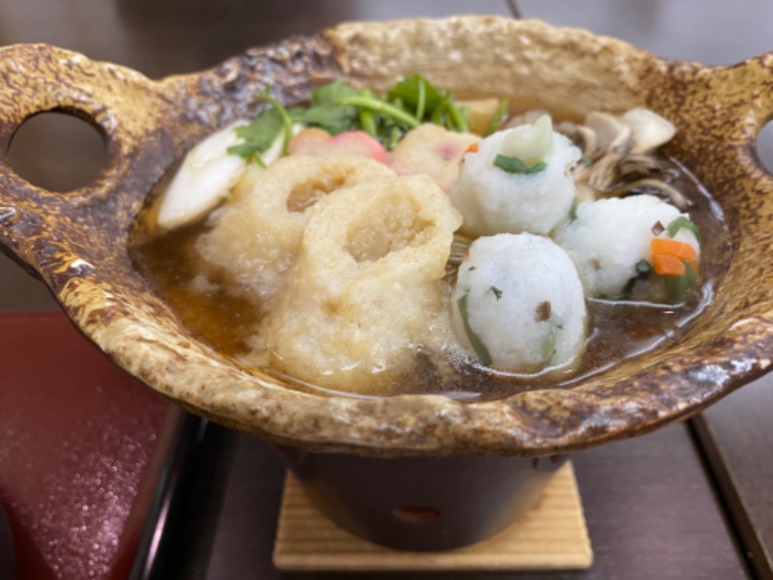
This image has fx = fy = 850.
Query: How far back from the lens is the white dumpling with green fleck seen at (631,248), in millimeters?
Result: 272
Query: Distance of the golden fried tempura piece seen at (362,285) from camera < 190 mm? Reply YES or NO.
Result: NO
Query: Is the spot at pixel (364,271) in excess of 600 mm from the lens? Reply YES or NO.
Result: NO
